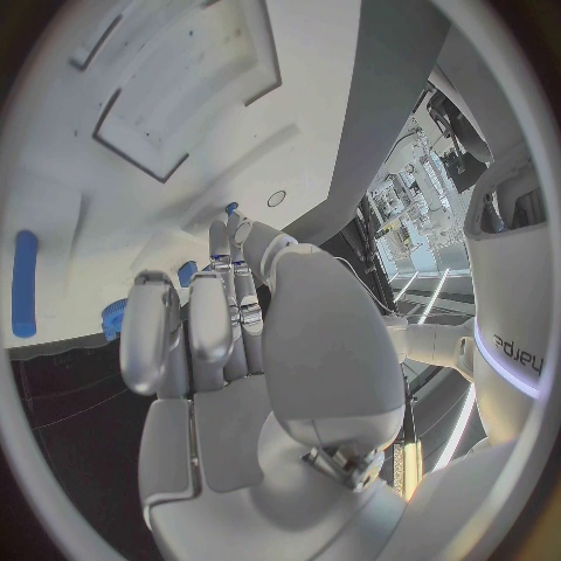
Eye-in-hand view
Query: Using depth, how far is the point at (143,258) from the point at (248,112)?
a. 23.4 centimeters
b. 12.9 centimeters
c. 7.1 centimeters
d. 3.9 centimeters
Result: b. 12.9 centimeters
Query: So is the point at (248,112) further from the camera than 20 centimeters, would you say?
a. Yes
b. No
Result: b. No
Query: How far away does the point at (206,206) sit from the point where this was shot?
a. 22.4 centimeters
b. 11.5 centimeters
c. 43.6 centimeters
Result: b. 11.5 centimeters
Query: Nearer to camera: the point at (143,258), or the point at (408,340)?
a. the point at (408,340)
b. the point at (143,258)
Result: b. the point at (143,258)
